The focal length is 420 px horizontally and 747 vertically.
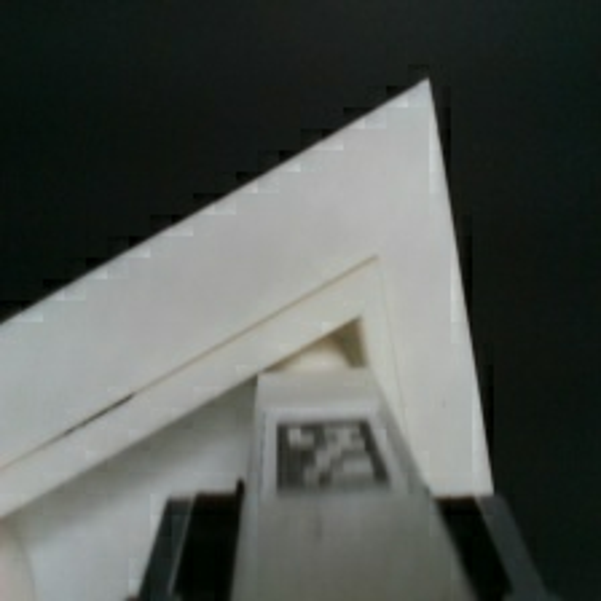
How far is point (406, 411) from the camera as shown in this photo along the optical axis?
0.12m

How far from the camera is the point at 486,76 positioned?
138mm

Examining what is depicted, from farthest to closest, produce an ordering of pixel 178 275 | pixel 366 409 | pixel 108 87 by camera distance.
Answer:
1. pixel 108 87
2. pixel 178 275
3. pixel 366 409

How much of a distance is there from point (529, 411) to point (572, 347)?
1.9 cm

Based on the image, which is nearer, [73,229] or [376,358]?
[376,358]

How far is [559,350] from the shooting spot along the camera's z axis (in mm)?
147

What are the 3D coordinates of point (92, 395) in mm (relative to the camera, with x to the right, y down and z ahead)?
(-56, 15, 112)

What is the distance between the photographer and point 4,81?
13.1 centimetres

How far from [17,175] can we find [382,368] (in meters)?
0.12

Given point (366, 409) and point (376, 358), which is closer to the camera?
point (366, 409)

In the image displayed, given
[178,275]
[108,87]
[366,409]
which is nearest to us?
[366,409]

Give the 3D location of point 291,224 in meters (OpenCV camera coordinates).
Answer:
(-0.004, -0.011, 0.111)

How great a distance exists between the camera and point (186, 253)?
4.33 inches

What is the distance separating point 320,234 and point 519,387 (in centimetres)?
8.3

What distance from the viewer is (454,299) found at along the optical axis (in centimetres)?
11.3

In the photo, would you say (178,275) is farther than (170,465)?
No

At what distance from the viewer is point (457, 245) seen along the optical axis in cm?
14.2

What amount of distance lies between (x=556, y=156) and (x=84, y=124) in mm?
153

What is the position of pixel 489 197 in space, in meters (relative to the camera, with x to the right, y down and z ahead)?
(0.061, -0.018, 0.141)

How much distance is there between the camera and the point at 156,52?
13.3cm

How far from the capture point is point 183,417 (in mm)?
141

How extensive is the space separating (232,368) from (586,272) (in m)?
0.12

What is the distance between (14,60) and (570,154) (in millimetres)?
179
